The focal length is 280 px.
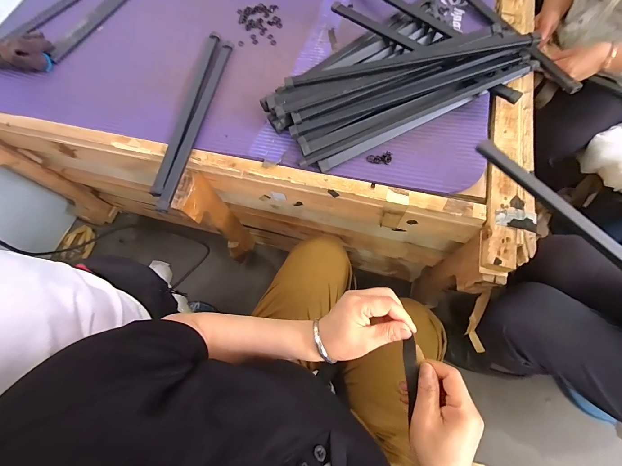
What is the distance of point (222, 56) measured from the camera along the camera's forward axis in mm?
664

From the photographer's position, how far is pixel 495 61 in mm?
525

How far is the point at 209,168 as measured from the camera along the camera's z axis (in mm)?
560

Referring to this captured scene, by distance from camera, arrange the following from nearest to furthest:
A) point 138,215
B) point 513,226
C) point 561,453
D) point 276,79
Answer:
1. point 513,226
2. point 276,79
3. point 561,453
4. point 138,215

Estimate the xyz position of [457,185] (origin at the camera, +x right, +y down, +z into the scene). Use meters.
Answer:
(0.252, -0.081, 0.484)

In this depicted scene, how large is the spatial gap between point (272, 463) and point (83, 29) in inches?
40.21

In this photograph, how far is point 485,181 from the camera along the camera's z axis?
488 millimetres

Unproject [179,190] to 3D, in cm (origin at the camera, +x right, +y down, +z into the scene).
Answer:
(-26.4, -8.6, 56.7)

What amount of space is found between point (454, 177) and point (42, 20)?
1.064m

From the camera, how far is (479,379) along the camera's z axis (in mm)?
773

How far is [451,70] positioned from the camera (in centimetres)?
54.0

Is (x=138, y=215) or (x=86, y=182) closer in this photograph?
(x=86, y=182)

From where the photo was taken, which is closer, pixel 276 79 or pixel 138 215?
pixel 276 79

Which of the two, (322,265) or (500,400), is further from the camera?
(500,400)

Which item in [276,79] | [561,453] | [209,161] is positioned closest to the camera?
[209,161]

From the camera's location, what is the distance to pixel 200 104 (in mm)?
605

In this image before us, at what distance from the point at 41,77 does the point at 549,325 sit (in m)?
1.207

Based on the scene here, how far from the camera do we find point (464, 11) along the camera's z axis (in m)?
0.649

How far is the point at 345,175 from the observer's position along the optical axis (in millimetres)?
521

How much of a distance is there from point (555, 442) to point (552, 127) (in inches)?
33.06

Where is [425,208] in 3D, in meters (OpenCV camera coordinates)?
(0.194, -0.042, 0.479)

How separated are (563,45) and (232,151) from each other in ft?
2.854

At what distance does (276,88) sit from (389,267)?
57.8 centimetres
